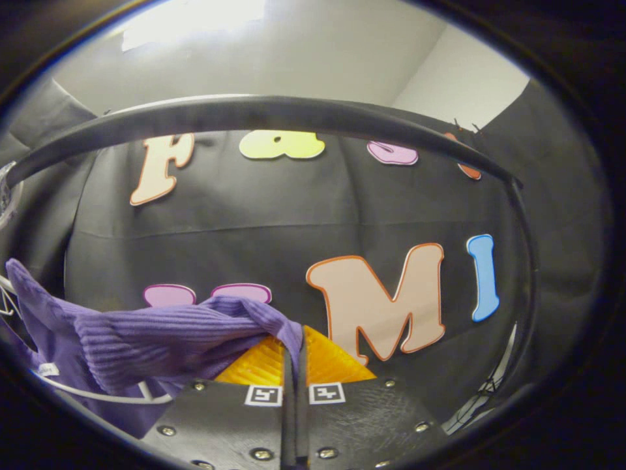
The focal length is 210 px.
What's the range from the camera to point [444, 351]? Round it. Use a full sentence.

The range from the camera to point [444, 351] is 14 inches.

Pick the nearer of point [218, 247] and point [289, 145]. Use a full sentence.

Checking point [218, 247] against point [289, 145], the one with less depth is point [218, 247].

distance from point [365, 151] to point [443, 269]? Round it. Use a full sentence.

A straight line from point [365, 151] to point [443, 269] would be 16 inches long.

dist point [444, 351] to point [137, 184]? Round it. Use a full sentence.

Measured point to point, point [444, 351] and point [137, 184] are 37 inches apart.

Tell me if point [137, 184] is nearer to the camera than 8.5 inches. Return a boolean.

false

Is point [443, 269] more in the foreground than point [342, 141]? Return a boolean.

true

